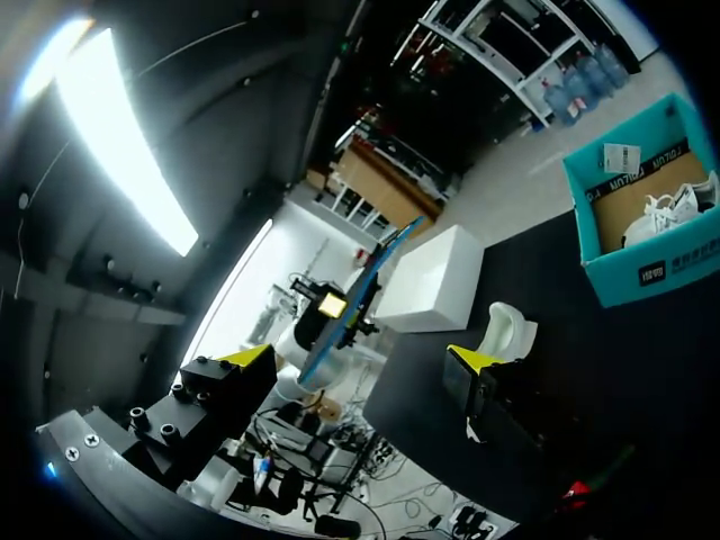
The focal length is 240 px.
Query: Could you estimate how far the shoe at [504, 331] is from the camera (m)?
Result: 0.450 m
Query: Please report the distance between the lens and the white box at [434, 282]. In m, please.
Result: 0.660 m
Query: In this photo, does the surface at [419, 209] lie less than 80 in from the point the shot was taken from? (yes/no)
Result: no
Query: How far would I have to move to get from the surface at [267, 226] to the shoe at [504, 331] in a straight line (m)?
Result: 5.141 m
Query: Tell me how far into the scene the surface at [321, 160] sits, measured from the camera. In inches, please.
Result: 194.1 in
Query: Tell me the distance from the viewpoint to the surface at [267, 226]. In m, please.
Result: 4.891 m
